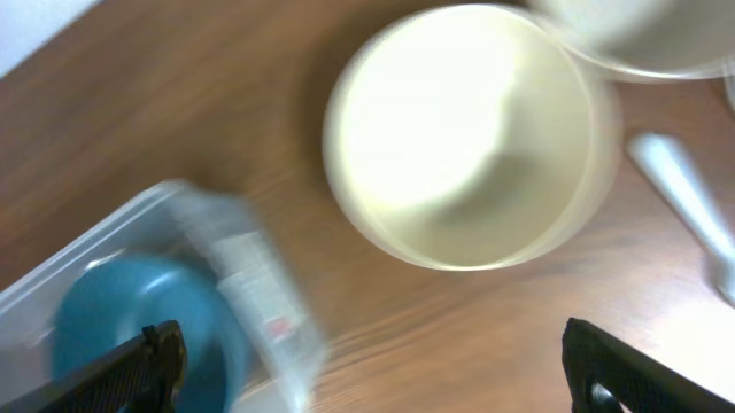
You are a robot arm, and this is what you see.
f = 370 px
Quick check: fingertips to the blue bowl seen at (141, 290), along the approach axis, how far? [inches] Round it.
It's 8 inches.

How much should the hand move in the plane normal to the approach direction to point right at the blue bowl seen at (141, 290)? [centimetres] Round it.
Move the gripper 20 centimetres to the left and 14 centimetres down.

